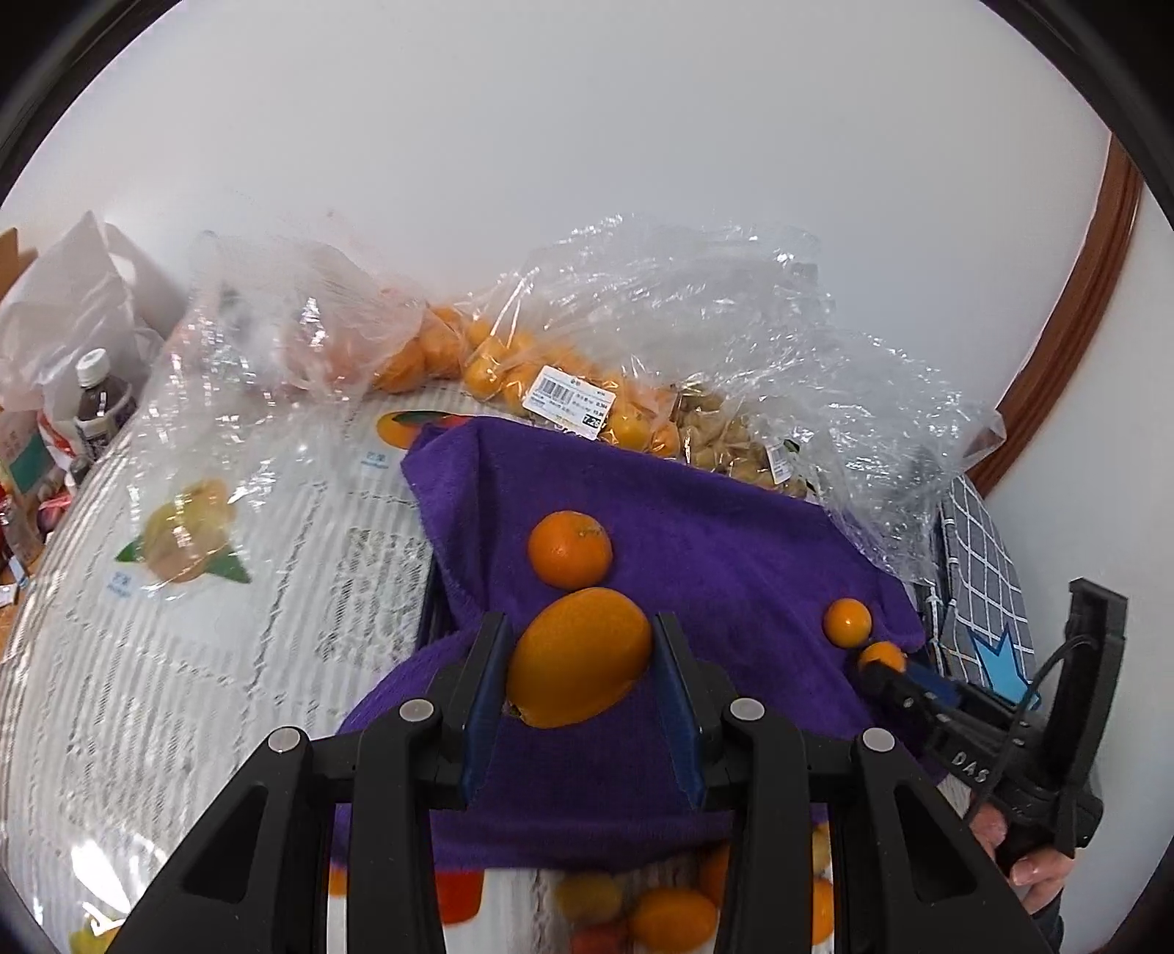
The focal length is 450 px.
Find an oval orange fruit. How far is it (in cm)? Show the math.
Position in the image: (585, 650)
Endpoints: (511, 703), (642, 612)
Size in the image = √((642 − 511)² + (703 − 612)²) = 160 px
Real size ≈ 4.1 cm
Depth = focal length × real size / size in the image = 450 × 4.1 / 160 = 11.5 cm
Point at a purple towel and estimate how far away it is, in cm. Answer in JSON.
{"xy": [748, 564], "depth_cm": 28.6}
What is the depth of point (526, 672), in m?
0.106
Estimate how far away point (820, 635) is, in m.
0.263
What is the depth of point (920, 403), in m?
0.246
